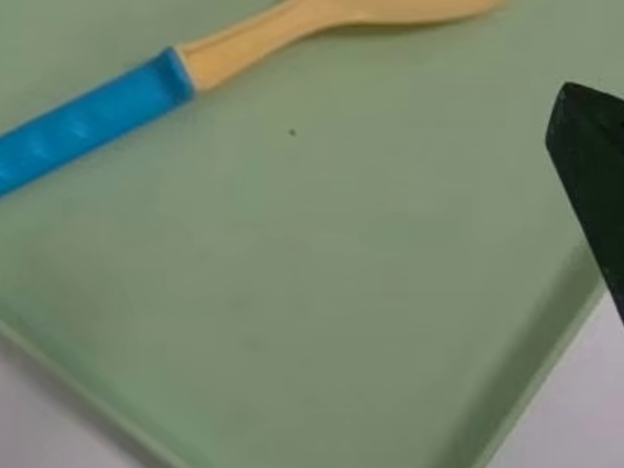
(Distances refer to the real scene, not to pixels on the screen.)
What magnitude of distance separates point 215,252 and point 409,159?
0.058 metres

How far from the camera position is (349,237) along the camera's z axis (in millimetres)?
269

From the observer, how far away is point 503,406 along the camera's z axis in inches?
10.63

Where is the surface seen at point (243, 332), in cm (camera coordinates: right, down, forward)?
(-1.9, 2.6, 26.3)

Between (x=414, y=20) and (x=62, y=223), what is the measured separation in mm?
108

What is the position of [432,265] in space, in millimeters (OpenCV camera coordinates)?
(30, 8, 273)

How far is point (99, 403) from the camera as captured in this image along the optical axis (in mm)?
250

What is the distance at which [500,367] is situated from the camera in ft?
0.899

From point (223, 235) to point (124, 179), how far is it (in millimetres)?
30

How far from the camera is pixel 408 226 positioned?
0.272 metres

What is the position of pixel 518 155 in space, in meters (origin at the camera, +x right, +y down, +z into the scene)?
(0.054, -0.022, 0.278)

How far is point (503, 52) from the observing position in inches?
11.00

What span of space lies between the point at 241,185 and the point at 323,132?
0.027 meters

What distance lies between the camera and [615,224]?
4.57 inches

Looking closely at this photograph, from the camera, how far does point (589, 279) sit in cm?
27.6

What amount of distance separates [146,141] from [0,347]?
6.8 cm

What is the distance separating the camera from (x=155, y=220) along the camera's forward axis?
0.261m

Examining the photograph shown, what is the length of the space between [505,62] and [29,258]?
0.140 metres
